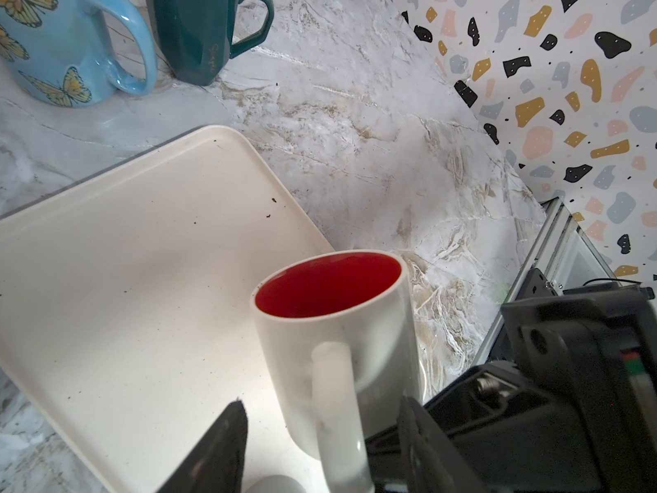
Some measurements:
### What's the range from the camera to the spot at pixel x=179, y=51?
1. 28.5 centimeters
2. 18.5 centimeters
1. 28.5 centimeters

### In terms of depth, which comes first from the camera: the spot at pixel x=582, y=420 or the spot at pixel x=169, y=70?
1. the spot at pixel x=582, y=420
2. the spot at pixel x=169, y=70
1. the spot at pixel x=582, y=420

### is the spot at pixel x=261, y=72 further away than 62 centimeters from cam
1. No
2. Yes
1. No

